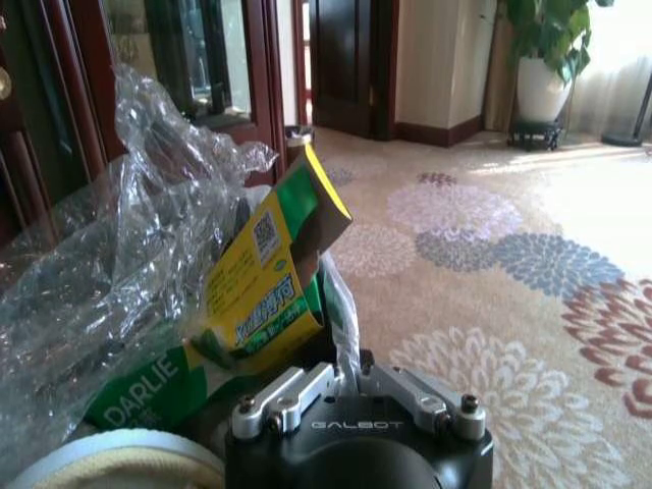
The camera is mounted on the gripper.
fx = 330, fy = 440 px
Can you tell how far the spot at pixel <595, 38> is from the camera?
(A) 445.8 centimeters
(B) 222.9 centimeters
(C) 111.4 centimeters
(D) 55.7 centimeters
(B)
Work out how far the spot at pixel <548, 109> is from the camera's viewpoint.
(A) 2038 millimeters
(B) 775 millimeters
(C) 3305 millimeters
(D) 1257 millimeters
(A)
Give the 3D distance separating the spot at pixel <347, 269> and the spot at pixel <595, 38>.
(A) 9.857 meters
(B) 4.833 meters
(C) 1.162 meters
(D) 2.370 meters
(D)
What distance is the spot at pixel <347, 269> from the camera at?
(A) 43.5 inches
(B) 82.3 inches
(A)
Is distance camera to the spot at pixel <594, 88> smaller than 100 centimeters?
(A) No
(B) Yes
(A)
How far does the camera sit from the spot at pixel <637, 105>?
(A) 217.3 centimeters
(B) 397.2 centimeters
(A)
